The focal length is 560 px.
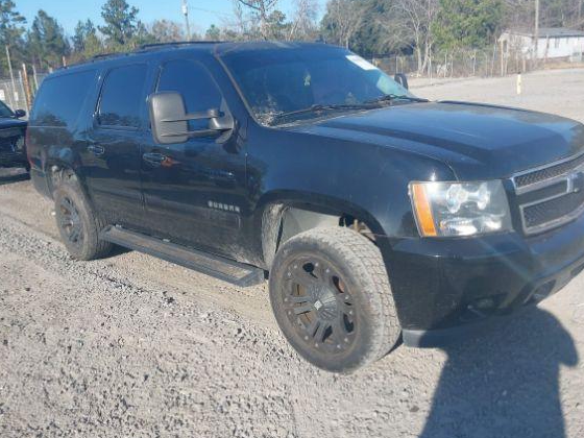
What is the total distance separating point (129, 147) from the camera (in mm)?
4424

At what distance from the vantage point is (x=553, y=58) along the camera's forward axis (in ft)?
184

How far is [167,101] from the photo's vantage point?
352 cm

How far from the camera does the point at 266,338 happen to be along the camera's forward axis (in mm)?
3802

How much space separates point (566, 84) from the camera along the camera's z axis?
25104mm

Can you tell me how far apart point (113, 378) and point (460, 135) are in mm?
2513

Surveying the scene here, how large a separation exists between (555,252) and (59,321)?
3455mm

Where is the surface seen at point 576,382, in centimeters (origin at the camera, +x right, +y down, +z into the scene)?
(153, 88, 306)

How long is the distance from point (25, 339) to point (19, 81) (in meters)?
24.1

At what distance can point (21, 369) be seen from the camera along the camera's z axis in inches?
141

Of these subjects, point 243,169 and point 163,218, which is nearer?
point 243,169

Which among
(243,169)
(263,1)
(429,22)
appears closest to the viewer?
(243,169)

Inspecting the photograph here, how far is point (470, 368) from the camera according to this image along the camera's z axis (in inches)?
129

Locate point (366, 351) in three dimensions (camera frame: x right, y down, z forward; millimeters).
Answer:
(405, 724, 3058)

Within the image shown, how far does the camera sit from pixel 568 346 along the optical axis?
11.1 feet

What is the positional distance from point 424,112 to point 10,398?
124 inches

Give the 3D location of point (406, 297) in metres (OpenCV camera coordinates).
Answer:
(0.59, 0.41, 2.91)

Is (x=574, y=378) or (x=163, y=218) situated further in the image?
(x=163, y=218)

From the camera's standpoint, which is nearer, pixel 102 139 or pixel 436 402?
pixel 436 402

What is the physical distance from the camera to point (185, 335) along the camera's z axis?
391cm

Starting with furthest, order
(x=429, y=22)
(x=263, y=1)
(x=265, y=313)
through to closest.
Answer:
1. (x=429, y=22)
2. (x=263, y=1)
3. (x=265, y=313)

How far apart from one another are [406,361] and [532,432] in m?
0.85

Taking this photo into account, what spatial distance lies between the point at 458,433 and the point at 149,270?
336 centimetres
